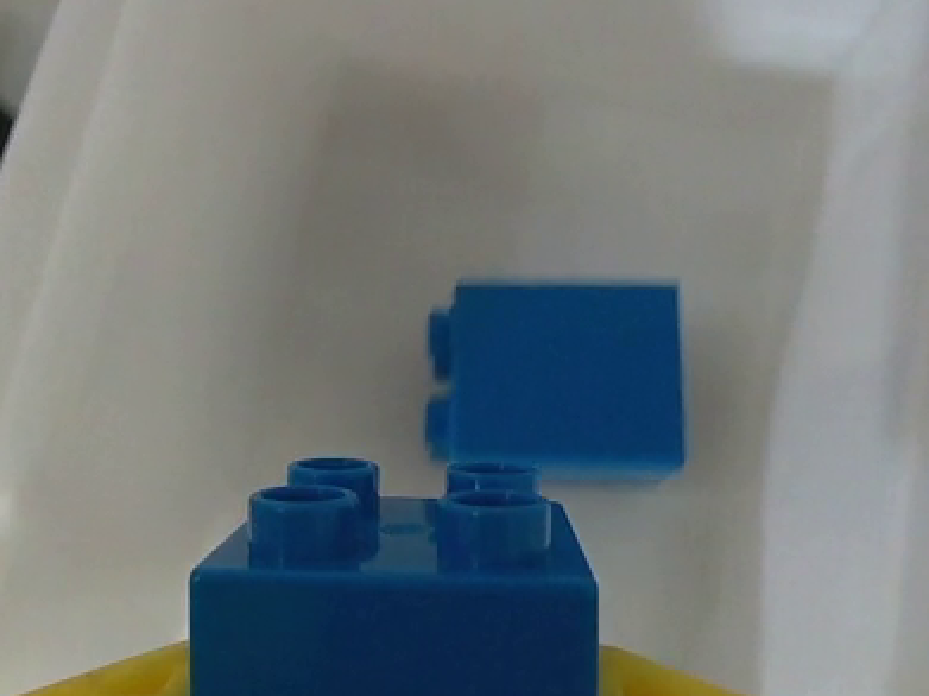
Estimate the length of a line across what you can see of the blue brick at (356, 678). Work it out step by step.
Real size ~ 3.1 cm
Opposite edges: (191, 678), (597, 678)
Size in pixels = 597 - 191 = 406 px
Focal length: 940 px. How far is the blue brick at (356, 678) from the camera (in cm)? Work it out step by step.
Distance from the camera = focal length * real size / size in pixels = 940 * 3.1 / 406 = 7.2 cm
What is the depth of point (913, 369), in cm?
11.3
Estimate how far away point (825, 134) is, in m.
0.171
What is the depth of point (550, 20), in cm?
17.4
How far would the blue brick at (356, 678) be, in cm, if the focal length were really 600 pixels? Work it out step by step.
Distance from the camera = focal length * real size / size in pixels = 600 * 3.1 / 406 = 4.6 cm
